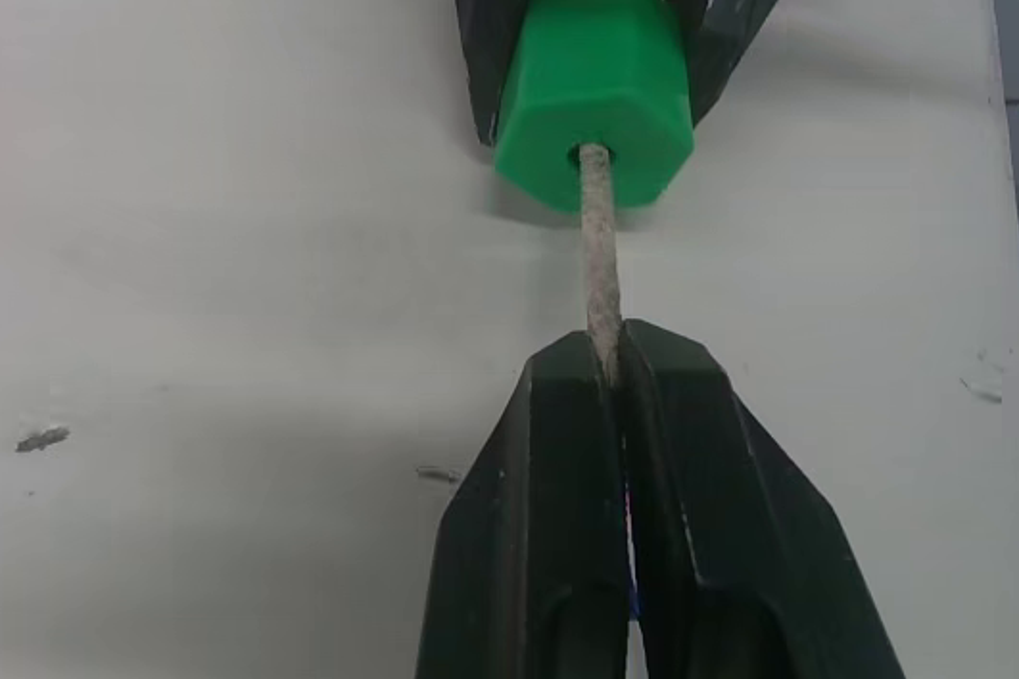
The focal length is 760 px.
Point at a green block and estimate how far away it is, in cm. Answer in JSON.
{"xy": [592, 94], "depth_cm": 11.1}
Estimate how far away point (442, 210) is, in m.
0.139
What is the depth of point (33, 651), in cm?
10.6
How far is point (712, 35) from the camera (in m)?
0.124
